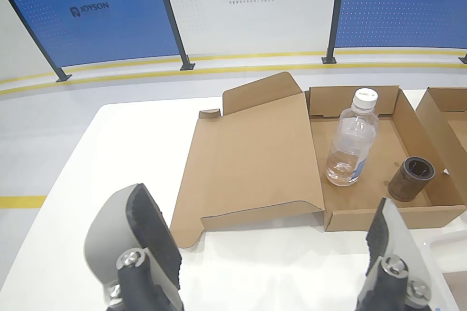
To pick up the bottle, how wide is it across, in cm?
5.6 centimeters.
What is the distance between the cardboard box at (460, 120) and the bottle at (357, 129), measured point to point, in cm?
40.2 centimeters.
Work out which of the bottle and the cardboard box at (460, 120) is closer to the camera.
The bottle.
